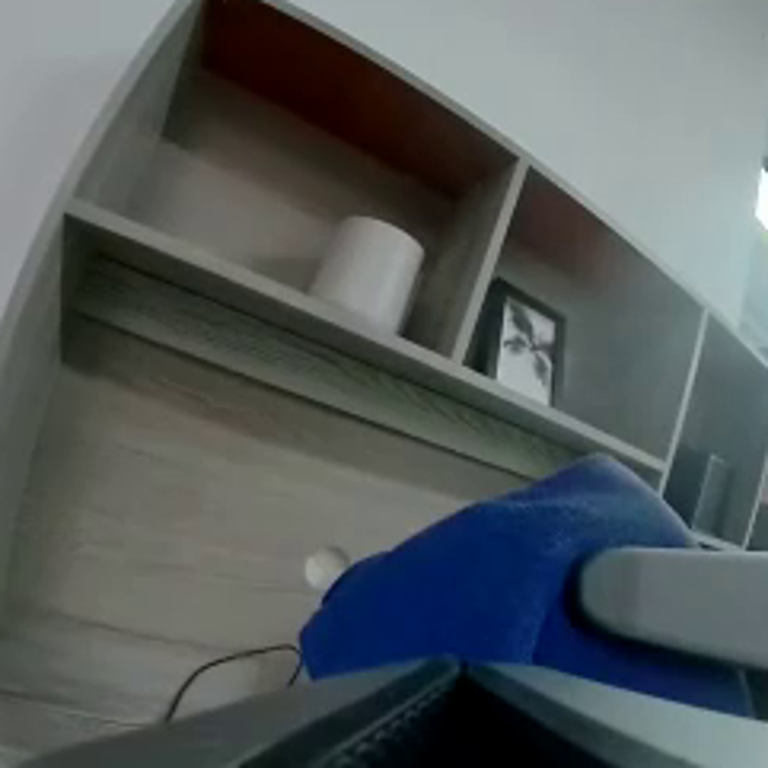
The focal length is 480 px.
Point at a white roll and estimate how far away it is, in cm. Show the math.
Pixel: (368, 275)
Edges: (326, 251), (414, 289)
Size in pixels = sqrt((414 - 326)^2 + (289 - 251)^2) = 96 px
True size ≈ 8.2 cm
Distance = focal length * true size / size in pixels = 480 * 8.2 / 96 = 41.0 cm
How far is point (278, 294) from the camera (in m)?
0.322
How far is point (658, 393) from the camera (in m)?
0.588
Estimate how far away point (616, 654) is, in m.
0.131
